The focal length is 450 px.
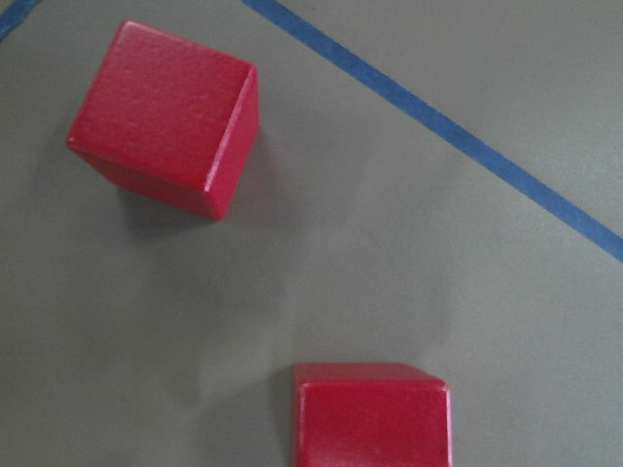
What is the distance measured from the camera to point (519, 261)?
210 millimetres

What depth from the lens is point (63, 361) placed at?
0.186 meters

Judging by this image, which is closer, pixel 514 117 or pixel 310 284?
pixel 310 284

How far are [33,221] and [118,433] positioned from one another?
96mm

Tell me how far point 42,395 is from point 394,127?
0.191m

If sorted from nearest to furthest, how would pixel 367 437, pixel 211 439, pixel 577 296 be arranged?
pixel 367 437 < pixel 211 439 < pixel 577 296

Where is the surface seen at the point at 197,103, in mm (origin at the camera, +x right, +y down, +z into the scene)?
(-39, -45, 154)

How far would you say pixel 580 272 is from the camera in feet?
0.695

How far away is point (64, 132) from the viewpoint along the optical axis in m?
0.199

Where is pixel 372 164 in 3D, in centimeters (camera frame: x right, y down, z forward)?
(2.8, -3.3, 21.0)

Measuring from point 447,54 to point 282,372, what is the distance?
6.65 inches

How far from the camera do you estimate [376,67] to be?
0.712ft

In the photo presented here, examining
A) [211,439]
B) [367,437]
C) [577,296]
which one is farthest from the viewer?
[577,296]

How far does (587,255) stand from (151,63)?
0.206m

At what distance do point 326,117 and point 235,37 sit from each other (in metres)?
0.057

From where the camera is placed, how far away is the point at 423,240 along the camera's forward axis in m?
0.207

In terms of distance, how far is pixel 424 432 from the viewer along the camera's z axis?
0.148m

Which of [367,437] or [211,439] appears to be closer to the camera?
[367,437]

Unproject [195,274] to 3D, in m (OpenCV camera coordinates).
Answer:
(-0.051, 0.017, 0.196)

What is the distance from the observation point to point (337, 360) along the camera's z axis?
0.196 meters

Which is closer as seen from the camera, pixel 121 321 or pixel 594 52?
pixel 121 321

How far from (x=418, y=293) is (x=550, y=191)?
0.082 meters

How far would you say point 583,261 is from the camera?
0.213 metres
